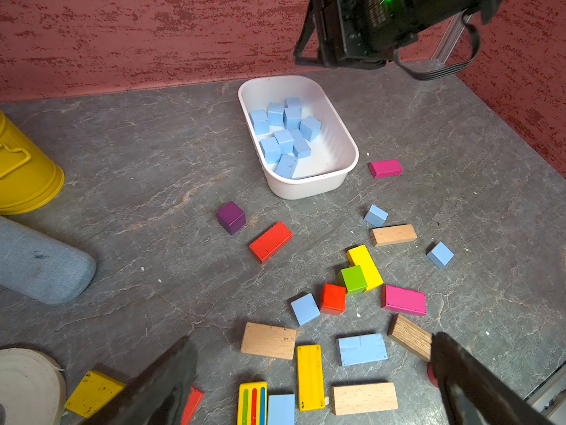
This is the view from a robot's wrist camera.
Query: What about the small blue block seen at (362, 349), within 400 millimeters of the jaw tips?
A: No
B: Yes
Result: B
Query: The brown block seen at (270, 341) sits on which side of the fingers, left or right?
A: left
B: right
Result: A
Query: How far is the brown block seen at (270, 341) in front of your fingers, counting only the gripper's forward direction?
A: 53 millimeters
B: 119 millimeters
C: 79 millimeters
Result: B
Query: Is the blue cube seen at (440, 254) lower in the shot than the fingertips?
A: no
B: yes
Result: A
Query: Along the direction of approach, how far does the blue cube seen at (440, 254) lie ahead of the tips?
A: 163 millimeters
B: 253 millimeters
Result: B
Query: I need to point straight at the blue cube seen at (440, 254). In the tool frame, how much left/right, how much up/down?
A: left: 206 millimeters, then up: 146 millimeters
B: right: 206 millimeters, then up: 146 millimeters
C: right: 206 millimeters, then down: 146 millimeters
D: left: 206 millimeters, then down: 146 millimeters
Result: C
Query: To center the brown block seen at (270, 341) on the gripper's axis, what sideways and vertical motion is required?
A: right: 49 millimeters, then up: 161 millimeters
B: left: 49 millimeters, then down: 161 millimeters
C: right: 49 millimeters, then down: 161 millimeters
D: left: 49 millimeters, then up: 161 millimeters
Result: B
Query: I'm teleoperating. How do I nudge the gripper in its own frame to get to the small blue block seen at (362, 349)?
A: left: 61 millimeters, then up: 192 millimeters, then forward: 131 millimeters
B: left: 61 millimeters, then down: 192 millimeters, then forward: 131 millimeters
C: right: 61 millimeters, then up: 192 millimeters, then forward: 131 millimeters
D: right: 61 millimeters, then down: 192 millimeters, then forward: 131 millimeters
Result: D
